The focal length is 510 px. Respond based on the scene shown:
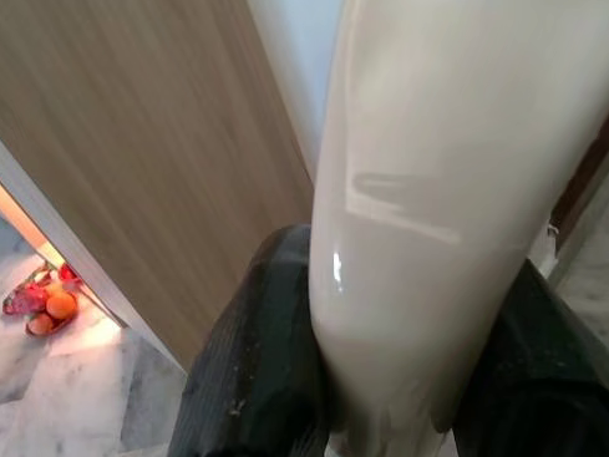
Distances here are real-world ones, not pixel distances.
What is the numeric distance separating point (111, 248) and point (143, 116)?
0.225 meters

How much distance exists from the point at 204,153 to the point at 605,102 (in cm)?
86.0

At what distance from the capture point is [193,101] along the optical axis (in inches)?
33.67

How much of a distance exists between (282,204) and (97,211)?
1.280ft

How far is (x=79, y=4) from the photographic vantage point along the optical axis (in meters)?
0.695

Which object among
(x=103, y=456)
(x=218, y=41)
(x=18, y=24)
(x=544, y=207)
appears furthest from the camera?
(x=103, y=456)

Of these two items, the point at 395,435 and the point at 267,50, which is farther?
the point at 267,50

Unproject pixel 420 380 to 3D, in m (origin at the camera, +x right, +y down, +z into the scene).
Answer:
(0.014, 0.019, 0.063)

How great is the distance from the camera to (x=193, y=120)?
0.864 metres

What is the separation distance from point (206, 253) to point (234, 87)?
31.3cm

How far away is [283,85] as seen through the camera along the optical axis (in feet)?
3.175

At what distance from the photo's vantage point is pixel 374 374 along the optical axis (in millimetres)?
63

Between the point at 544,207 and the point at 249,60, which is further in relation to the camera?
the point at 249,60

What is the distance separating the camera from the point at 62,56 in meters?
0.704

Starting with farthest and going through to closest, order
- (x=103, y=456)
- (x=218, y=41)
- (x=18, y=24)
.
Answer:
(x=103, y=456)
(x=218, y=41)
(x=18, y=24)

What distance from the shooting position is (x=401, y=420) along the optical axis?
68mm

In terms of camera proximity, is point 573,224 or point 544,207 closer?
point 544,207

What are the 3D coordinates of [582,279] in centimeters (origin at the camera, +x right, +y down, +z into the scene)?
(58.8, 10.8, 108.0)

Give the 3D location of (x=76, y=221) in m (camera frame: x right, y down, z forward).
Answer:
(-0.361, -0.012, 0.791)

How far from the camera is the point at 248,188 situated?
0.990m

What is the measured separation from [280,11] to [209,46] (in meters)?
0.140

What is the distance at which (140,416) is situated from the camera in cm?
115.2

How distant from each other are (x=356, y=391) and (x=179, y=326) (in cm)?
96.9
